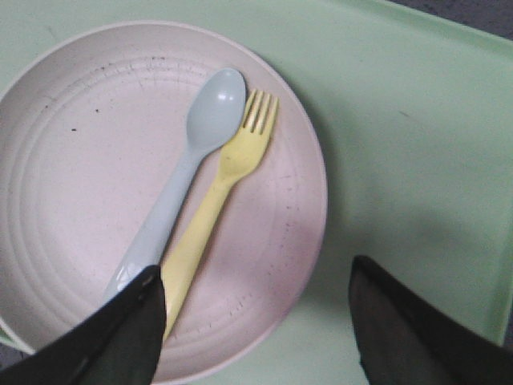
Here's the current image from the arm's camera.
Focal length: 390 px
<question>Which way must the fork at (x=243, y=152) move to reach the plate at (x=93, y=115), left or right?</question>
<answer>Left.</answer>
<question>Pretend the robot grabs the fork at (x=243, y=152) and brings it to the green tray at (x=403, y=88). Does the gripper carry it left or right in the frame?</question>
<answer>Right.</answer>
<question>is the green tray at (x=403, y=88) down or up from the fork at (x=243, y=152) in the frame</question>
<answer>Up.</answer>
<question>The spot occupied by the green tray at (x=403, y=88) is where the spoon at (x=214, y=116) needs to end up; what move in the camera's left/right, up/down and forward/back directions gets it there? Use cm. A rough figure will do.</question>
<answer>Right 12 cm, then up 2 cm, then forward 1 cm.</answer>
